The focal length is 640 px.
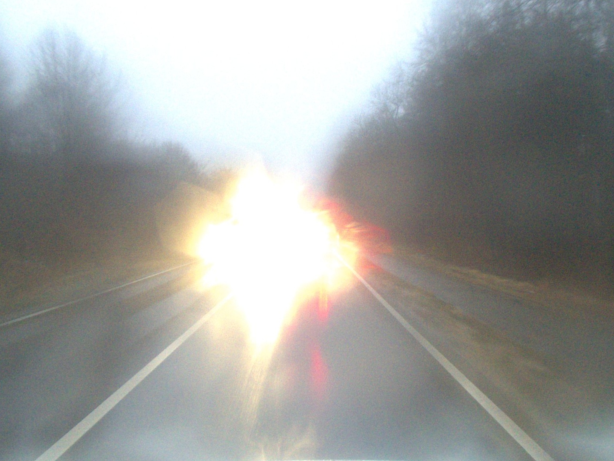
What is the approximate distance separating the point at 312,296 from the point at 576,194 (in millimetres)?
10184

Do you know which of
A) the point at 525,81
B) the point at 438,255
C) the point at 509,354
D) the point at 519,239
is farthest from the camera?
the point at 438,255

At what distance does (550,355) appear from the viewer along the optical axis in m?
7.59

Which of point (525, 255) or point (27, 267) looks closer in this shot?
point (27, 267)

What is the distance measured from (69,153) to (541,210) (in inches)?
961

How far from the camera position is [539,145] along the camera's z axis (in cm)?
2688

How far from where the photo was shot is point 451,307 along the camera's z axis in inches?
487

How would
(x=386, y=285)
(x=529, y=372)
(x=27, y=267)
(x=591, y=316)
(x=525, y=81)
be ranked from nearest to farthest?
(x=529, y=372)
(x=591, y=316)
(x=386, y=285)
(x=525, y=81)
(x=27, y=267)

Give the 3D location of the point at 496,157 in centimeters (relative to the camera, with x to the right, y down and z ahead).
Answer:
(972, -355, 3237)

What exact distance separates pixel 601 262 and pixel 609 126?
4.17 m

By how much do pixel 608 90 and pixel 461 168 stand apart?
15.5 meters

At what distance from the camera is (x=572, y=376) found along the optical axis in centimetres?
675

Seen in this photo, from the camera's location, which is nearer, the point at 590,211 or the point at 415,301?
the point at 415,301

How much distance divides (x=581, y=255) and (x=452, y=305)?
40.0 ft

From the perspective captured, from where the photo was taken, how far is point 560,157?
93.9 ft

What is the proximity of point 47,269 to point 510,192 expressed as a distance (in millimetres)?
20855

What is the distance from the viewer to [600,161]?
23103mm

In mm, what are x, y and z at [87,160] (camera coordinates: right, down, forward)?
(-11241, -3423, 32689)

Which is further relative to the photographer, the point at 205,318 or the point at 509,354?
the point at 205,318

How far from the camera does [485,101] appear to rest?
24082 millimetres

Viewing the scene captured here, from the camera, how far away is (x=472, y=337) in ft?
30.0

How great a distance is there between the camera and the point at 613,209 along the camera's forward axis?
77.4 ft

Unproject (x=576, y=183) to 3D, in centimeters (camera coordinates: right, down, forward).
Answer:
(987, -165, 2307)
